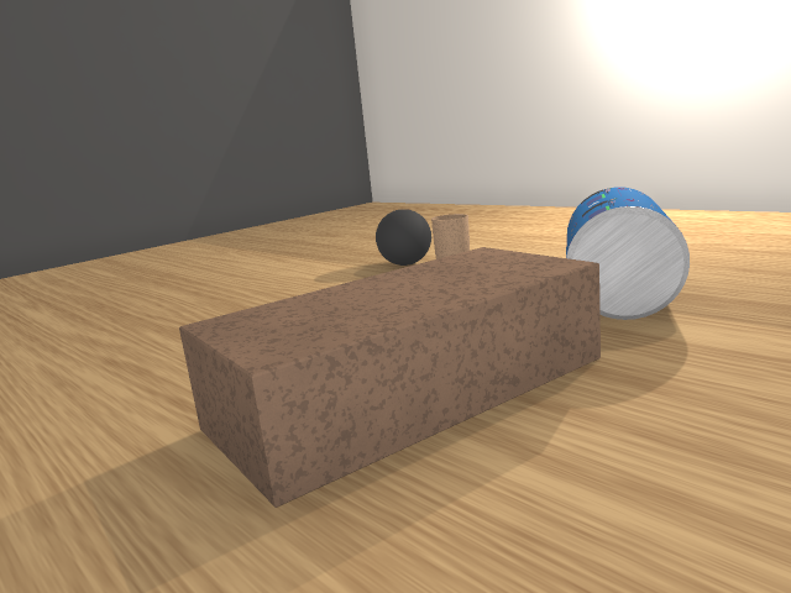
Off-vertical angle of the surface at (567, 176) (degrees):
0
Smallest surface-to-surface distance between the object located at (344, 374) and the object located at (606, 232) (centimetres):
4
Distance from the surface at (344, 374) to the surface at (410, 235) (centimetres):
36
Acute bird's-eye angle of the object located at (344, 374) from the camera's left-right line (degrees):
36
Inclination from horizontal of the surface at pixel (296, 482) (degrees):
90
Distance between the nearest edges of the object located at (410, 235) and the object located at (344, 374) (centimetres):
20
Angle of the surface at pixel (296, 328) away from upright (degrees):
90
